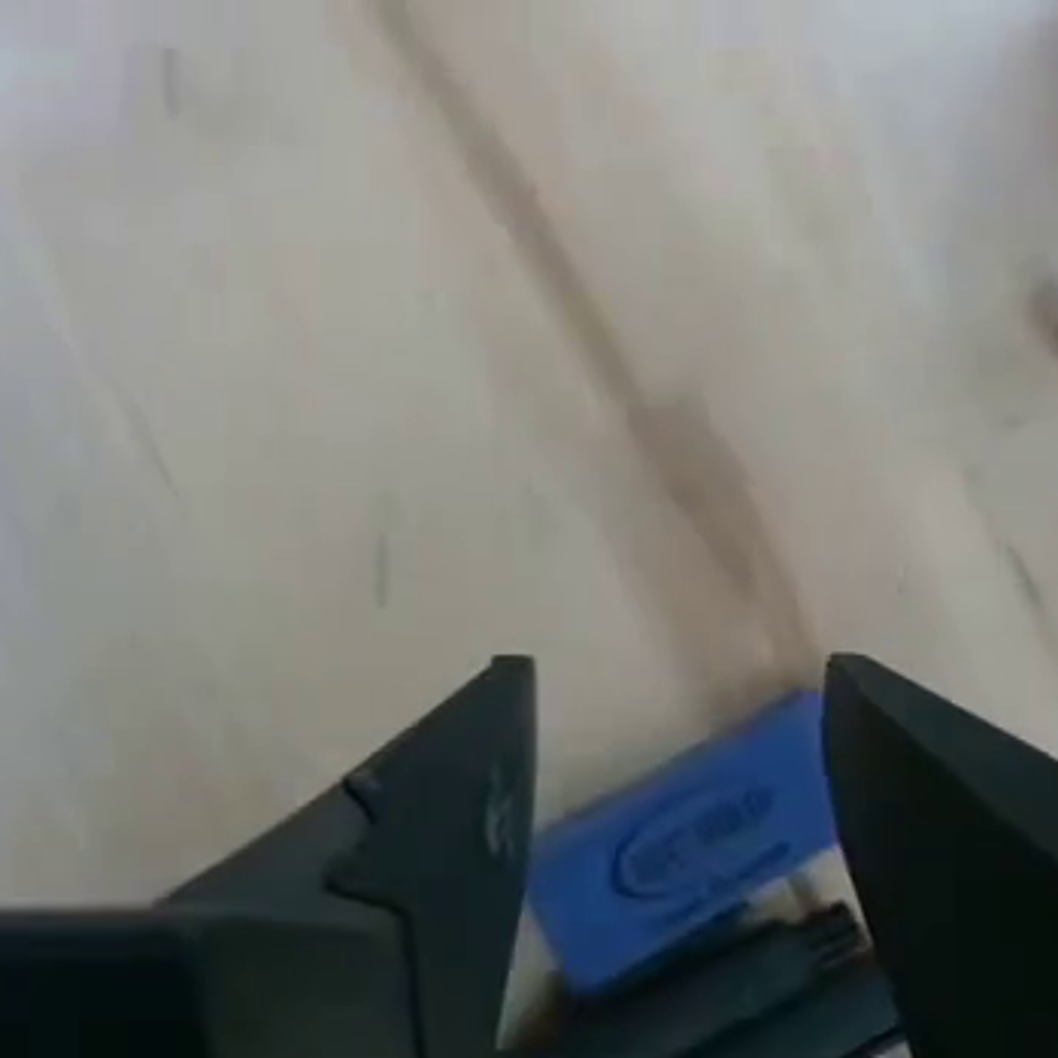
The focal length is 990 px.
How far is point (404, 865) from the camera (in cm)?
6.2
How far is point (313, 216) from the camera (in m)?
0.138
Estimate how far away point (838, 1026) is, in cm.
14.3
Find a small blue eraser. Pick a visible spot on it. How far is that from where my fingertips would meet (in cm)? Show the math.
Where the fingertips would meet: pixel (705, 711), depth ≈ 10.9 cm
Small blue eraser: pixel (704, 832), depth ≈ 13.8 cm
Forward = object depth − fingertip depth = 13.8 − 10.9 = 2.9 cm
Right of the fingertips ≈ 0.3 cm
Down from the fingertips ≈ 2.2 cm
Distance = √(forward² + right² + down²) = √(2.9² + 0.3² + 2.2²) = 3.7 cm
